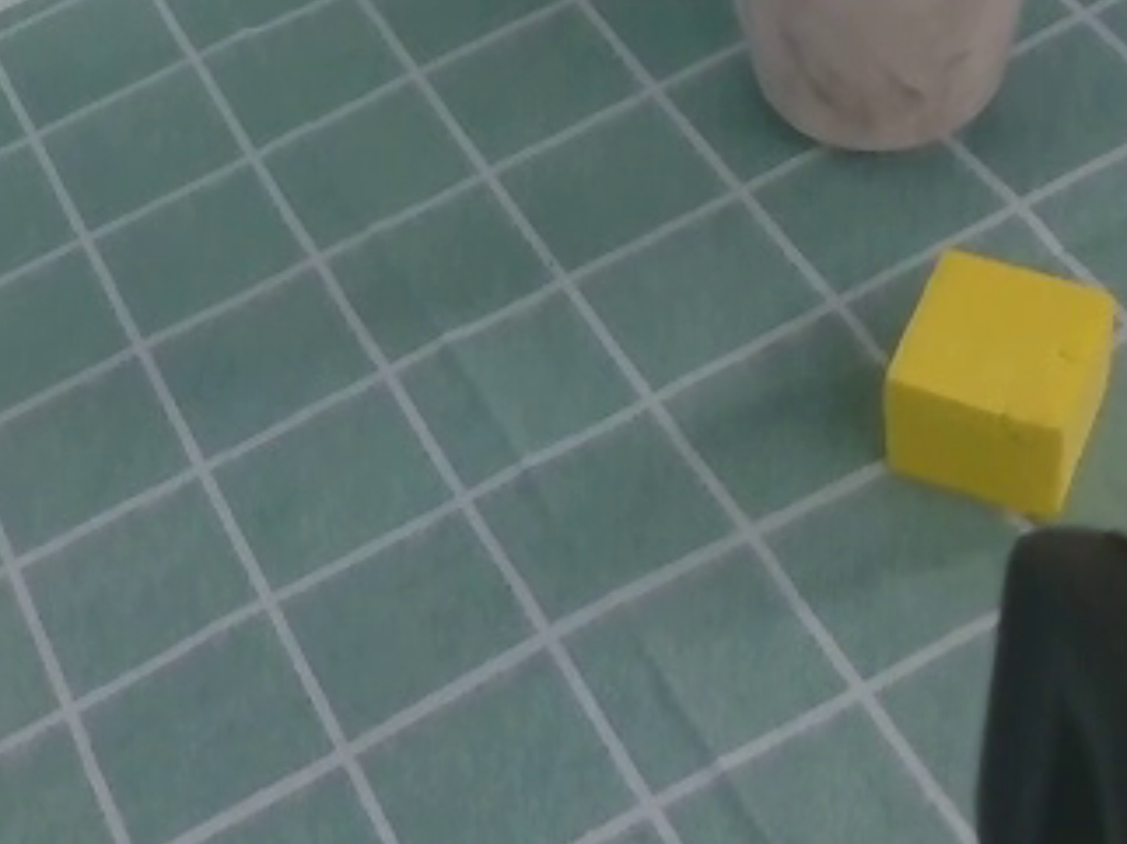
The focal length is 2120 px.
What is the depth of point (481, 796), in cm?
43.0
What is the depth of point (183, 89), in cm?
58.2
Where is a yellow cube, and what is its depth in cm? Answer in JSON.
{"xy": [999, 365], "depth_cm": 42.6}
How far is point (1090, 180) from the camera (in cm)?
49.7
